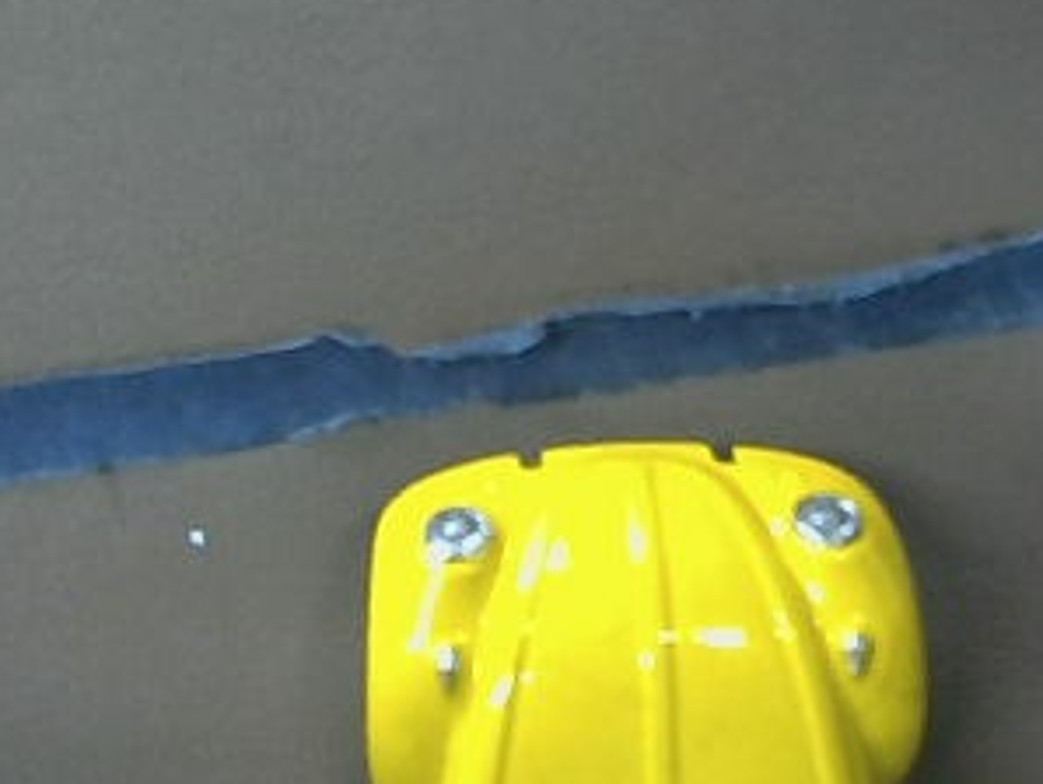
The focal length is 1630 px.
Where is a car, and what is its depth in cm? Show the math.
Location: (645, 694)
Opposite edges: (369, 726), (922, 726)
Size in pixels = 922 - 369 = 553 px
True size ≈ 4.6 cm
Distance from the camera = focal length * true size / size in pixels = 1630 * 4.6 / 553 = 13.6 cm
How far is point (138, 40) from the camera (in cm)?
14.9
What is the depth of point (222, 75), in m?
0.150
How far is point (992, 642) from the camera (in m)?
0.157
